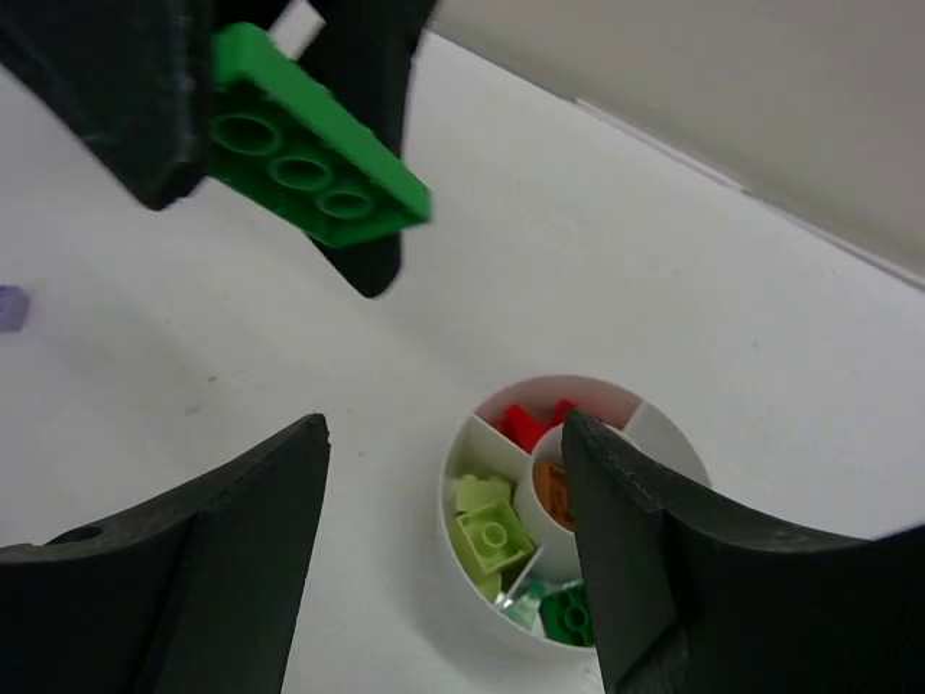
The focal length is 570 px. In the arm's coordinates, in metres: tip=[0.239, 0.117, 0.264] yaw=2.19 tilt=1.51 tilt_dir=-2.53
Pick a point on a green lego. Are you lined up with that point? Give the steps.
Green lego: at (291, 148)
Going straight down, the gripper lands at: (424, 622)
Offset right in the image ≈ -0.035 m
Offset up in the image ≈ 0.029 m
Image right, in the arm's axes = (cos(yaw), sin(yaw)) = (cos(2.19), sin(2.19)) = (-0.580, 0.814)
Image up, in the arm's axes = (-sin(yaw), cos(yaw)) = (-0.814, -0.580)
Move = offset right · image right + offset up · image up = -0.035 · (-0.580, 0.814) + 0.029 · (-0.814, -0.580) = (-0.003, -0.045) m
Target = tip + move = (0.239, 0.117) + (-0.003, -0.045) = (0.236, 0.072) m
Length of the move = √((-0.003)² + (-0.045)²) = 0.045 m
Lined up (within 0.02 m)? 0.045 ≥ 0.02, so no
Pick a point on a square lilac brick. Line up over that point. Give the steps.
Square lilac brick: at (15, 300)
Going straight down, the gripper lands at: (424, 622)
Offset right in the image ≈ -0.322 m
Offset up in the image ≈ 0.216 m
Image right, in the arm's axes = (cos(yaw), sin(yaw)) = (cos(2.19), sin(2.19)) = (-0.580, 0.814)
Image up, in the arm's axes = (-sin(yaw), cos(yaw)) = (-0.814, -0.580)
Move = offset right · image right + offset up · image up = -0.322 · (-0.580, 0.814) + 0.216 · (-0.814, -0.580) = (0.011, -0.387) m
Target = tip + move = (0.239, 0.117) + (0.011, -0.387) = (0.250, -0.270) m
Length of the move = √(0.011² + (-0.387)²) = 0.387 m
Lined up already (within 0.02 m)? 0.387 ≥ 0.02, so no
